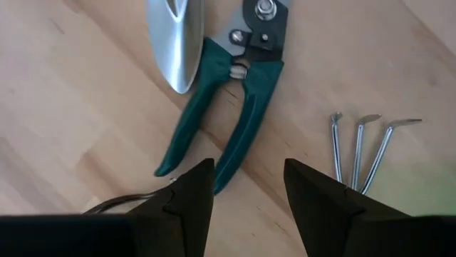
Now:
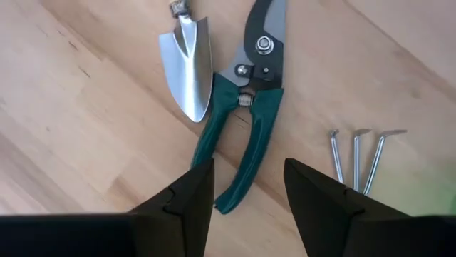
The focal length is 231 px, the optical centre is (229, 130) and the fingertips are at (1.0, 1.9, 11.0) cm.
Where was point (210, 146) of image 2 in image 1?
[194, 124]
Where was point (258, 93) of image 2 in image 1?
[254, 65]
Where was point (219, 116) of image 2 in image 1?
[206, 88]
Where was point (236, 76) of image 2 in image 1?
[231, 42]
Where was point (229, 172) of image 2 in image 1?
[213, 153]
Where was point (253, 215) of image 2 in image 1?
[236, 204]
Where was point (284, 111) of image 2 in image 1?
[281, 87]
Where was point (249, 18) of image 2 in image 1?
out of view
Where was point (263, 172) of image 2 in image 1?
[251, 157]
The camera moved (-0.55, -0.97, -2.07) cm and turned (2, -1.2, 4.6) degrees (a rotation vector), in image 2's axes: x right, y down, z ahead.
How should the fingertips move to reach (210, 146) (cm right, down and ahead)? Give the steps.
Same point in image 1: (194, 124)
Lens distortion: small
With the camera's turn undone = (194, 124) rotated by (-2, 1.2, -4.6) degrees = (199, 135)
Shift in x = 199 - 210 = -11 px
Pixels from centre = 199 - 229 = -30 px
Depth = (focal length · move right - pixels from centre · move ahead) / shift = (231 · (-0.55) - (-30) · (-2.07)) / (-11) = (-127.05 - 62.1) / (-11) = -189.15 / (-11) = 17.2 cm
Right of the camera = (x - centre x) · depth / focal length = (210 - 229) · 17.2 / 231 = -1.4 cm
Down from the camera = (y - centre y) · depth / focal length = (146 - 130) · 17.2 / 231 = 1.2 cm
From the fingertips = (right, down, depth) - fingertips = (-1.4, 1.2, 17.2) - (1.0, 1.9, 11.0) = (-2.4, -0.7, 6.2) cm
Between the fingers? no
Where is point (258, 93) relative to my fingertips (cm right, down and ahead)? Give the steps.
Same point in image 1: (254, 65)
Lens distortion: small
With the camera's turn undone = (254, 65) rotated by (-2, 1.2, -4.6) degrees = (254, 72)
Shift in y = 72 - 93 = -21 px
Pixels from centre = 72 - 130 = -58 px
Depth = (focal length · move down - pixels from centre · move ahead) / shift = (231 · (-0.97) - (-58) · (-2.07)) / (-21) = (-224.07 - 120.06) / (-21) = -344.13 / (-21) = 16.4 cm
Right of the camera = (x - centre x) · depth / focal length = (258 - 229) · 16.4 / 231 = 2.1 cm
Down from the camera = (y - centre y) · depth / focal length = (93 - 130) · 16.4 / 231 = -2.6 cm
From the fingertips = (right, down, depth) - fingertips = (2.1, -2.6, 16.4) - (1.0, 1.9, 11.0) = (1.1, -4.5, 5.4) cm
Between the fingers? no
